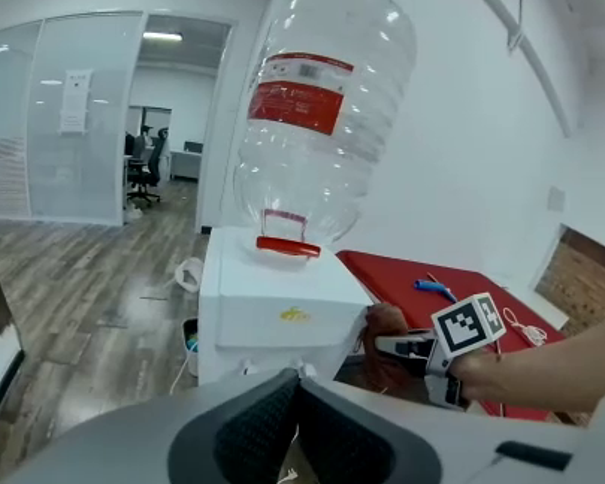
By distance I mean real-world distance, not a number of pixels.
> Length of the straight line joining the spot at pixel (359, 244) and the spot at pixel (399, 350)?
The segment joining the spot at pixel (359, 244) and the spot at pixel (399, 350) has a length of 596 mm.
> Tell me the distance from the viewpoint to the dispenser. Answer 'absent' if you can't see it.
The distance between the lens and the dispenser is 317 mm.
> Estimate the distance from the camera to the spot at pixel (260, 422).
Measured from the camera, the spot at pixel (260, 422) is 54 mm away.
